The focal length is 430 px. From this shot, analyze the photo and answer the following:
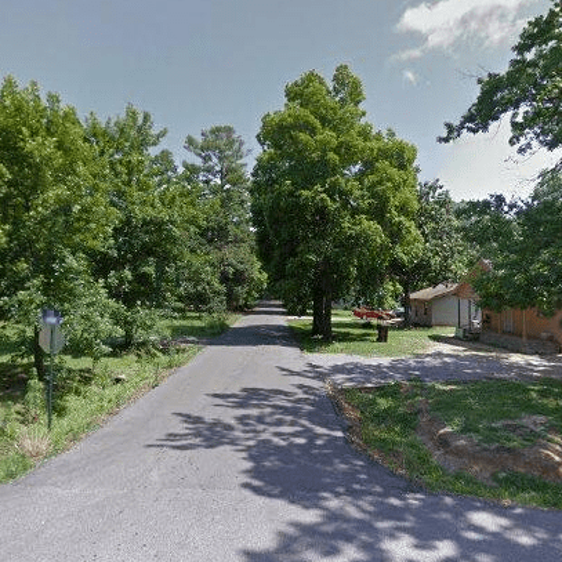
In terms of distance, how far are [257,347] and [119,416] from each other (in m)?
11.7

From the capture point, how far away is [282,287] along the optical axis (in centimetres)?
2409

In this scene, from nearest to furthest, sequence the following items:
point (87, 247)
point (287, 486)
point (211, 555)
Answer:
point (211, 555), point (287, 486), point (87, 247)

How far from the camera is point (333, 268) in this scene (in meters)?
23.6

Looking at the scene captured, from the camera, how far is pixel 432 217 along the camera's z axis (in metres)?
31.7

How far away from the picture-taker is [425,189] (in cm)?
3277

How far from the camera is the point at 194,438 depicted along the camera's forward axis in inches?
326

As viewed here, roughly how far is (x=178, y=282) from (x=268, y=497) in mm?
13566

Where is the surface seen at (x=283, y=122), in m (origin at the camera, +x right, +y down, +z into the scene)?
(0.21, -8.70, 23.49)

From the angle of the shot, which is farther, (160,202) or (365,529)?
(160,202)

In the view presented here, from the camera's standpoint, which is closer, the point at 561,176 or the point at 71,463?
the point at 71,463

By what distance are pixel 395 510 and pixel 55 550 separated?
3989mm

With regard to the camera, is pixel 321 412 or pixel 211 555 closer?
pixel 211 555

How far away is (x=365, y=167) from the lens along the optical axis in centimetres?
2462

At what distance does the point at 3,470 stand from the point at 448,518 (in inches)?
257

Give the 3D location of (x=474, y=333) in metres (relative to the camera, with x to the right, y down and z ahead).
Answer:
(11.86, 3.21, 25.41)

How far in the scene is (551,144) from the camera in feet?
30.4

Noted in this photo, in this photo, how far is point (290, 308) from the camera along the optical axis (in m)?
26.5

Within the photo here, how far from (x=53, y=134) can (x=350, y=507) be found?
11.8 meters

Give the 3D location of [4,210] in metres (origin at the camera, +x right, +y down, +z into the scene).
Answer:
(-6.92, -1.77, 11.08)

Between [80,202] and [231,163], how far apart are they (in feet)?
128

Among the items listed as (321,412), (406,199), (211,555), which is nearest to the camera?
(211,555)

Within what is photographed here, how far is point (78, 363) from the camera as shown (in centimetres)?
1604
